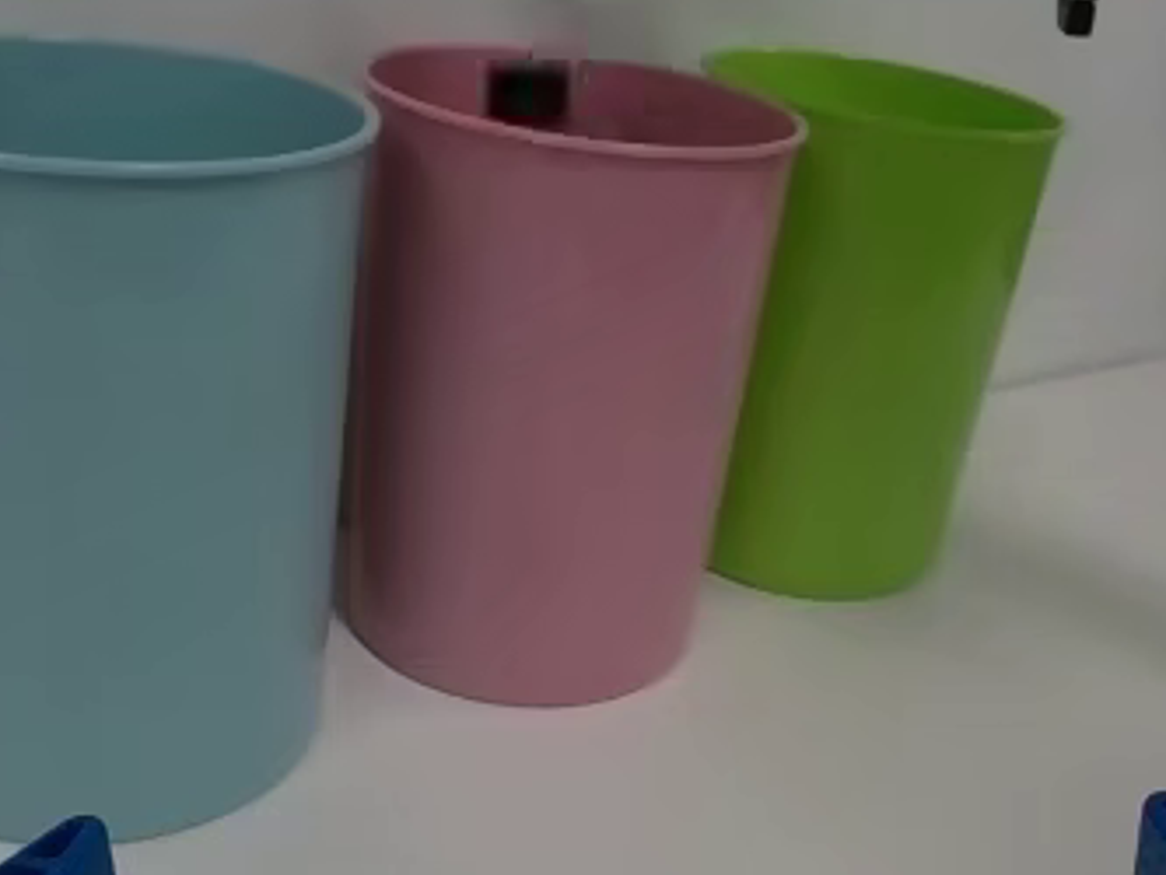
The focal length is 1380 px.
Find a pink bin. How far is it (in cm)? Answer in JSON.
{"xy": [547, 386], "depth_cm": 45.5}
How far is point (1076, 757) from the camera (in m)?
0.524
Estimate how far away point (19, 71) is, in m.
0.455
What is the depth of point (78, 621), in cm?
38.9
